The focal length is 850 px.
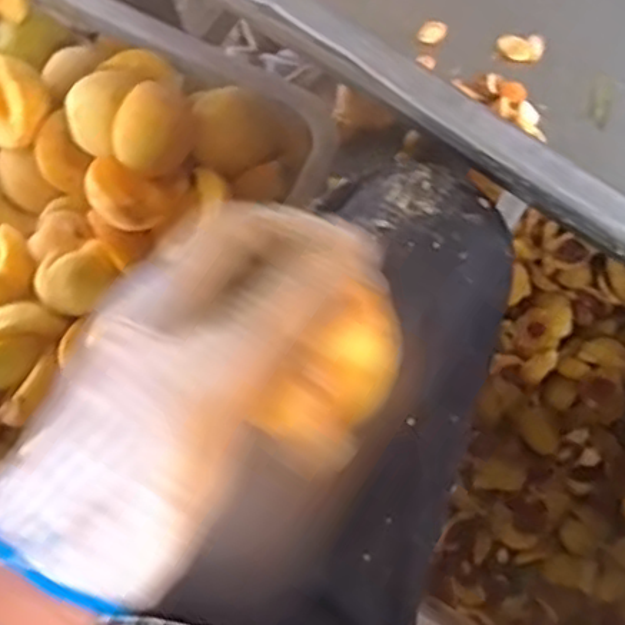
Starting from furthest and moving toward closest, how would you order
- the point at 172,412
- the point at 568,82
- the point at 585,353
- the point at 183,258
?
the point at 585,353, the point at 568,82, the point at 183,258, the point at 172,412

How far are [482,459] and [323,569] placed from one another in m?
0.32

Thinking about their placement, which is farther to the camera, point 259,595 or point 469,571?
point 469,571

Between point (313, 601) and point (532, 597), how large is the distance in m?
0.34

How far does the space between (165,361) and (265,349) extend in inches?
1.15

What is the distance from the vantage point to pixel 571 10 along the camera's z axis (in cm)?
54.3

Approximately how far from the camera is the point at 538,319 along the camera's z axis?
0.67 metres

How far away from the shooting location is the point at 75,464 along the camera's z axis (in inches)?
9.67

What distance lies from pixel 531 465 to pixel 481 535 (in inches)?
2.71

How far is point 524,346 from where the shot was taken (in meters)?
0.68

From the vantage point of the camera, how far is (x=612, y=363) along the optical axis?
0.67 meters

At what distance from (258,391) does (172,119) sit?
13.13 inches

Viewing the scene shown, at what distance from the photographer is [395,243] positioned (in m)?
0.39

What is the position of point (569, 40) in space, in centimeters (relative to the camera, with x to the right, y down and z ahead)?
(17.0, -17.9, 54.2)

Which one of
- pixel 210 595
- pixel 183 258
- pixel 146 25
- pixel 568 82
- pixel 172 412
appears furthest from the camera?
pixel 146 25

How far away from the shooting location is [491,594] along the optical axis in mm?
672

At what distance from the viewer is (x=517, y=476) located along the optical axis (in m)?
0.68

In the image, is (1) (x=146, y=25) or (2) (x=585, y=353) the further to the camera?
(2) (x=585, y=353)

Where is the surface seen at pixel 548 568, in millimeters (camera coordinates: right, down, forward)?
(187, 203, 670)

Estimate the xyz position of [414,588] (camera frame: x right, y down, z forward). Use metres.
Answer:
(0.051, 0.137, 0.427)

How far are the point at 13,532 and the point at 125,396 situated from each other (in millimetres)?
47

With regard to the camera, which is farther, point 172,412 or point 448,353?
point 448,353

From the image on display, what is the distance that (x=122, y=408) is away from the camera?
0.817 ft
